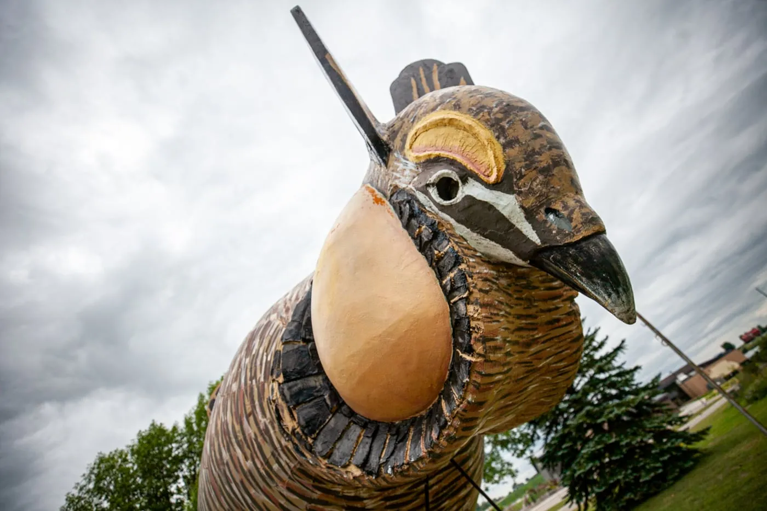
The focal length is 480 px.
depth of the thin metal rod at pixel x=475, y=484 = 2.67 m
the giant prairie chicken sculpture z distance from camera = 1.72 m
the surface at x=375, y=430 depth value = 1.98 m
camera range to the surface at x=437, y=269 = 1.76 m
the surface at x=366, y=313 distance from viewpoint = 1.77 m
